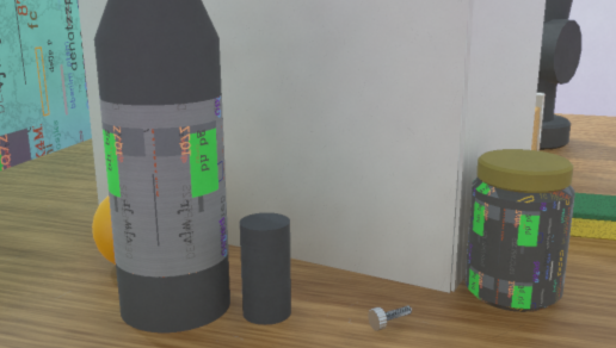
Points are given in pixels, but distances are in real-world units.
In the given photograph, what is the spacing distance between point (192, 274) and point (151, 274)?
26mm

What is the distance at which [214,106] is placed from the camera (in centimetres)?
40.1

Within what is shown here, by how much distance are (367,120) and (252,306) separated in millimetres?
156

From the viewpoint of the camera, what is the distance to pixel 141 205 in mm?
395

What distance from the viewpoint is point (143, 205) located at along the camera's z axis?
395mm

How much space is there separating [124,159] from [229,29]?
0.16m

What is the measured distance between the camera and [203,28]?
38.6 cm

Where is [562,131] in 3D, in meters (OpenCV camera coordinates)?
(0.356, -0.059, 0.879)

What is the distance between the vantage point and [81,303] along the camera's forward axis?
1.509ft

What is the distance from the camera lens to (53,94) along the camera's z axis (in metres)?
0.99

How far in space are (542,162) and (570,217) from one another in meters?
0.04

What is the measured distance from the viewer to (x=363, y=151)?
47.5cm

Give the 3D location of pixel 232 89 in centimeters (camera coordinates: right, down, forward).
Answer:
(-6.1, -6.8, 51.9)

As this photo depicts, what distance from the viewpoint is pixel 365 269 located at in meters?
0.50

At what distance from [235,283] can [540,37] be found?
0.41 meters

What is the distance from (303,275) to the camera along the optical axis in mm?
499

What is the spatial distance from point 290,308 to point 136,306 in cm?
10.2

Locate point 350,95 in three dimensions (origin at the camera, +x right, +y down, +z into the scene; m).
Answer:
(0.031, -0.058, 0.469)
